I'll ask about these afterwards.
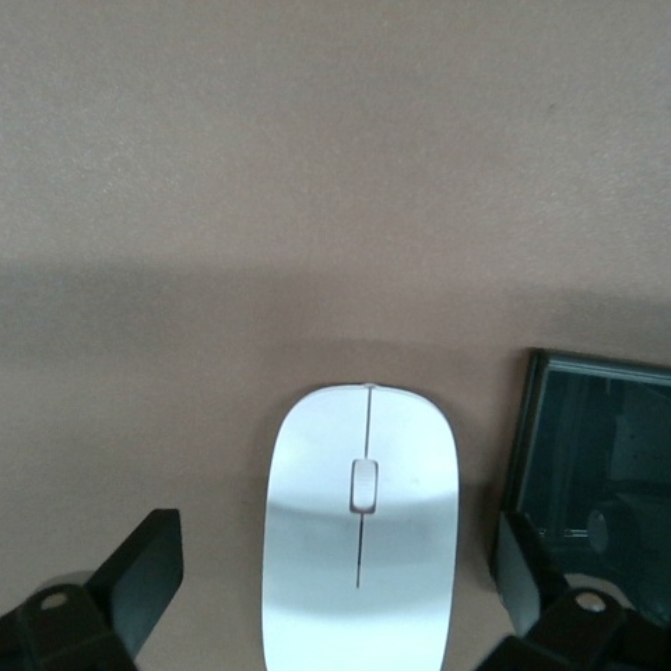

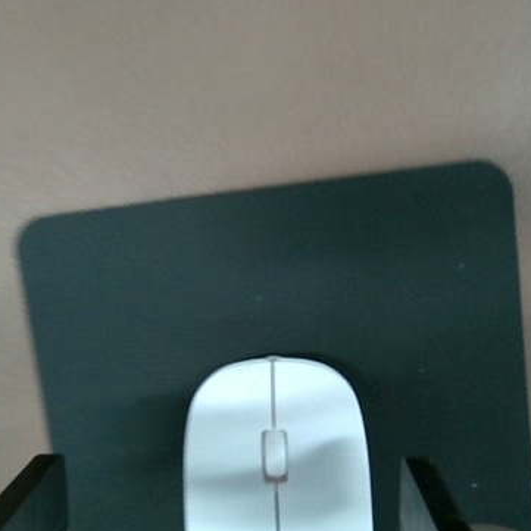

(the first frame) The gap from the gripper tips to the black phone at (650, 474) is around 9.4 centimeters.
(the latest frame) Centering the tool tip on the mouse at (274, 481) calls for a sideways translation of 1.2 centimeters right.
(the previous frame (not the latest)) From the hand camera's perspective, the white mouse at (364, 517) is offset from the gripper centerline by 1.4 centimeters up.
